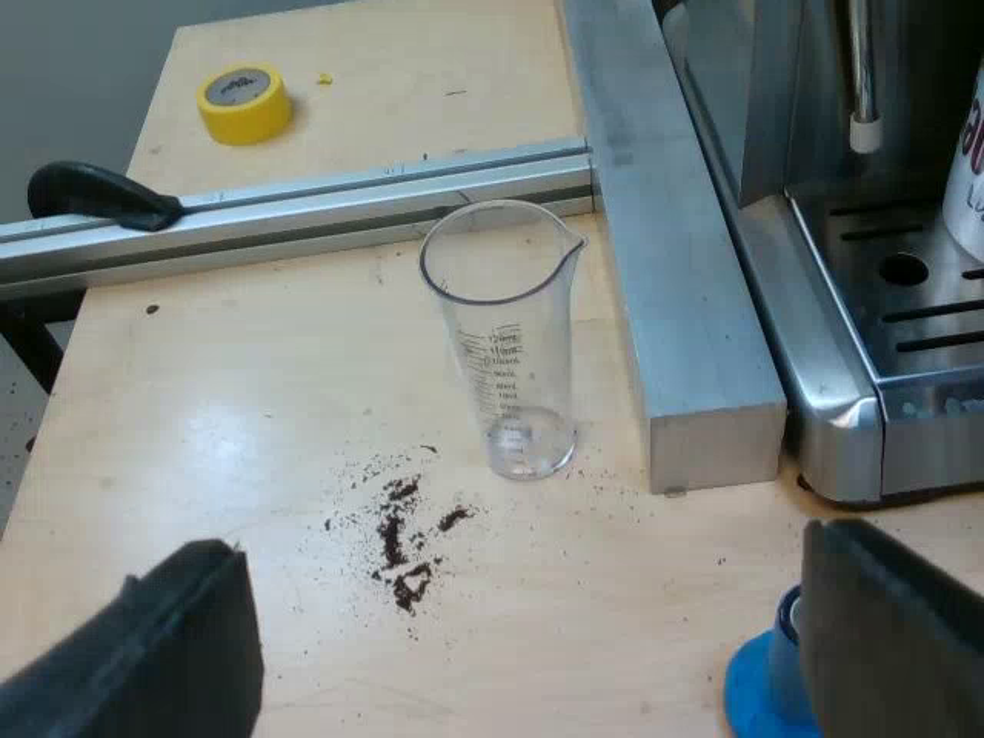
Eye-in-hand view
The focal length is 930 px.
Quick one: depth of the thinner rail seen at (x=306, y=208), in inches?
19.8 inches
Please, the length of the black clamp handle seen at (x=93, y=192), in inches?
3.4 inches
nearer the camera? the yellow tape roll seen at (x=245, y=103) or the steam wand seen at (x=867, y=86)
The steam wand
